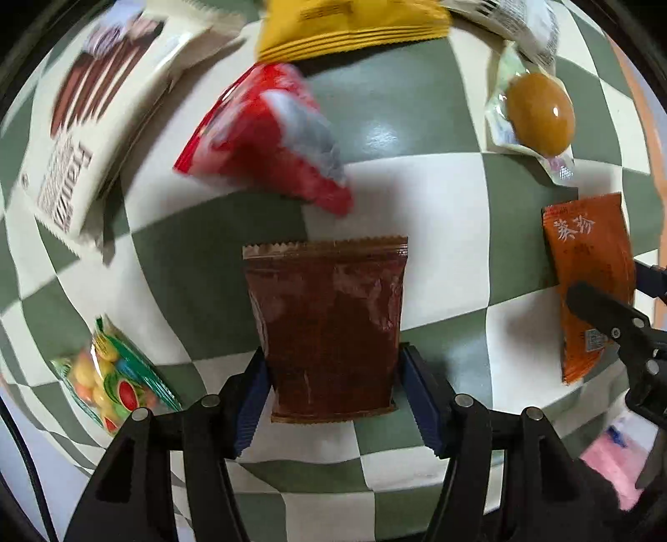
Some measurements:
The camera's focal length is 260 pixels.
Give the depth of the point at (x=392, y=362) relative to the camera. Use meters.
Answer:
0.100 m
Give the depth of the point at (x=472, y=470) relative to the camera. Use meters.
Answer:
0.039 m
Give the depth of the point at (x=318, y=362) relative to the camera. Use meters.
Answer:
0.098 m
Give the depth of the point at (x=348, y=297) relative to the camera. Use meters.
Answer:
0.091 m
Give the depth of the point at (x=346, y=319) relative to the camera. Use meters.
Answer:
0.093 m
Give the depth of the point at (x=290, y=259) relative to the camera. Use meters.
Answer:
0.087 m
